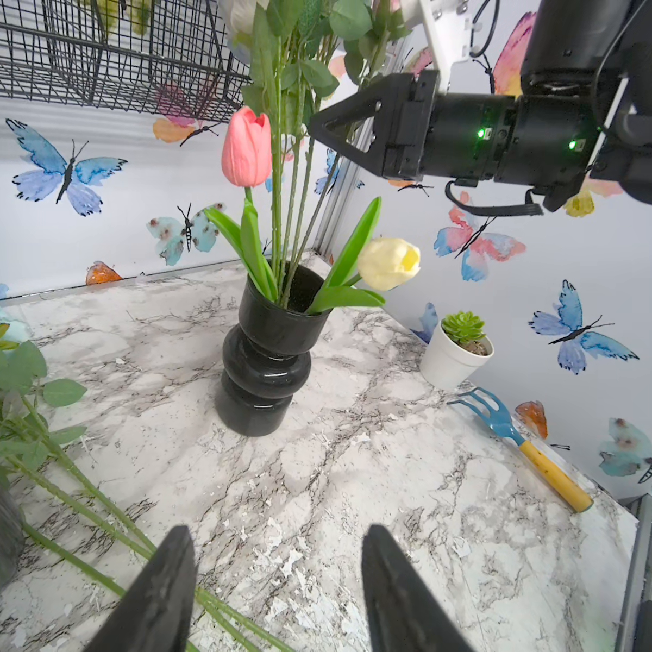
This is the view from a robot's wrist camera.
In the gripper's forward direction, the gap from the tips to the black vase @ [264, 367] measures 27.1 cm.
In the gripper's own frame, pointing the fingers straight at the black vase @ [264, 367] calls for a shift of 0.7 cm left and 12.1 cm down.
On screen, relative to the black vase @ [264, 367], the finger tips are lower.
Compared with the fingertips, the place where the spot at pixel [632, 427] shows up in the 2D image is higher.
